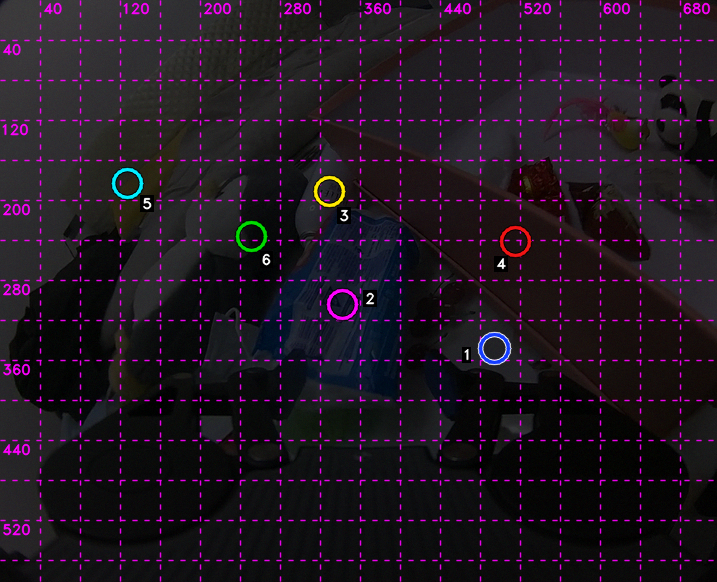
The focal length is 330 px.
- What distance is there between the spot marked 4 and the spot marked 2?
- about 5.2 inches
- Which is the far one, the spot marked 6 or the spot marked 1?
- the spot marked 6
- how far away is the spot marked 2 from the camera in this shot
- about 8.5 inches
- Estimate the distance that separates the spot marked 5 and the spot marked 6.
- about 69.3 inches
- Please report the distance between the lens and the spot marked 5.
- about 58.5 inches
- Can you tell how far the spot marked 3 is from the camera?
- about 12.9 inches
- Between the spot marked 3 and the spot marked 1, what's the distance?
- about 8.6 inches
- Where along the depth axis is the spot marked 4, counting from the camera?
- about 4.2 inches
